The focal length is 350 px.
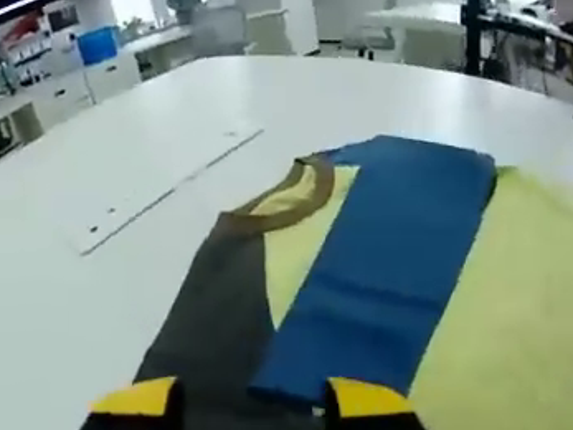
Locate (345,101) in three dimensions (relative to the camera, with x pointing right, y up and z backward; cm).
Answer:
(10.0, 18.6, -54.9)

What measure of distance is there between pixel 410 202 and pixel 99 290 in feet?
0.938

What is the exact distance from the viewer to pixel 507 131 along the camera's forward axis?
424mm

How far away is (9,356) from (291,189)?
30.8 cm

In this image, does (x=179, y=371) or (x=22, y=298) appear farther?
(x=22, y=298)

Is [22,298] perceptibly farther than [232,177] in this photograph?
No

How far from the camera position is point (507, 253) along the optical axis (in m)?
0.245

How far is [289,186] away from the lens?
34.9 cm

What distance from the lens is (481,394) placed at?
161 millimetres

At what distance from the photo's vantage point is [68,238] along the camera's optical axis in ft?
1.088

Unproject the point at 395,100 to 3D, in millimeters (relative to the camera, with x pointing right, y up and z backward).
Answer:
(183, 190, -538)

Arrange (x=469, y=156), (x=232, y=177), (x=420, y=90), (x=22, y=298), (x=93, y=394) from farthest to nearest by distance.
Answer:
(x=420, y=90) > (x=232, y=177) > (x=469, y=156) > (x=22, y=298) > (x=93, y=394)

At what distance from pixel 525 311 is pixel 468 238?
8.1 centimetres

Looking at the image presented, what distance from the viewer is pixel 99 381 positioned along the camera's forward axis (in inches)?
7.61

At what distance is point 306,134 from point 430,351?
1.086ft

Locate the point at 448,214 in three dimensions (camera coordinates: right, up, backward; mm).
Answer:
(143, 2, -284)

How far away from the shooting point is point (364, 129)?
450mm

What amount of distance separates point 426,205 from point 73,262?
0.343 m

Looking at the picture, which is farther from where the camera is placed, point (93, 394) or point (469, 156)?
point (469, 156)

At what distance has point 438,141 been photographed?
1.342 feet

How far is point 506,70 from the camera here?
1.686m

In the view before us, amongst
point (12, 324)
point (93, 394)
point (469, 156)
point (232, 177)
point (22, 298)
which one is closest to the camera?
point (93, 394)

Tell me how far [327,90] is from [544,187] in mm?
411
